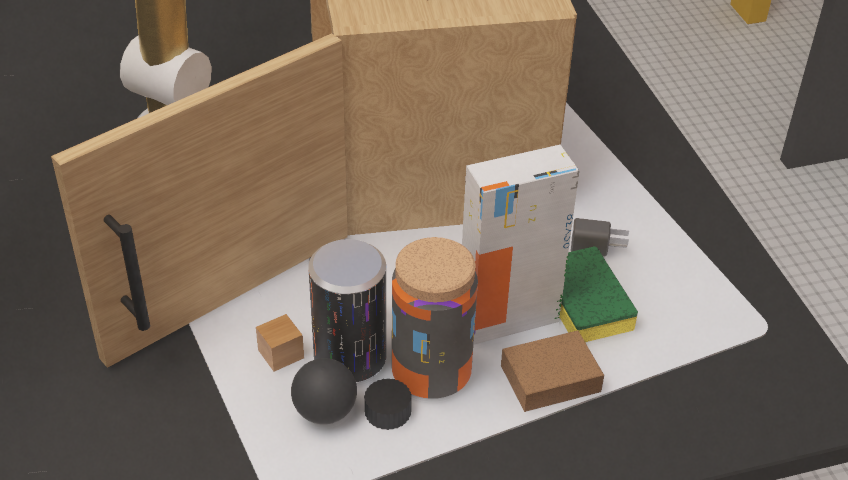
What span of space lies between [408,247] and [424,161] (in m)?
0.183

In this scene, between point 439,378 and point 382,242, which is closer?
point 439,378

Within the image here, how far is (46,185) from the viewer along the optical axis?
129.7cm

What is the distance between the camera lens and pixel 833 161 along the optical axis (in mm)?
2767

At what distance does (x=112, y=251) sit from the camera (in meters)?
1.032

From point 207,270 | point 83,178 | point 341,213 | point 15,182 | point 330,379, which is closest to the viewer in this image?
point 83,178

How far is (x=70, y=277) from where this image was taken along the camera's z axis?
3.927 ft

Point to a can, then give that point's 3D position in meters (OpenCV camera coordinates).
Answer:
(349, 306), at (-0.062, 0.056, 1.030)

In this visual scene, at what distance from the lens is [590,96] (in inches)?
56.40

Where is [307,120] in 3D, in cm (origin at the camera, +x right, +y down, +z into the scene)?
(-10.5, -10.7, 110.6)

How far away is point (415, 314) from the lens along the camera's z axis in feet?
3.333

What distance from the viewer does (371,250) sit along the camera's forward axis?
1.052 metres

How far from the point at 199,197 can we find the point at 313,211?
0.475 feet

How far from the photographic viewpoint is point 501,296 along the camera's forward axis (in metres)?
1.107

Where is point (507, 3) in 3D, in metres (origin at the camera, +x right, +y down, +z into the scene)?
(0.077, -0.217, 1.127)

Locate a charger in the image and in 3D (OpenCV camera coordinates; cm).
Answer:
(596, 235), at (17.0, -0.4, 121.0)

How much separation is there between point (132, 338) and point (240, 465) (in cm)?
16.4

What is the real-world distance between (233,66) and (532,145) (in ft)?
1.431

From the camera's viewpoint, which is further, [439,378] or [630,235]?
[630,235]
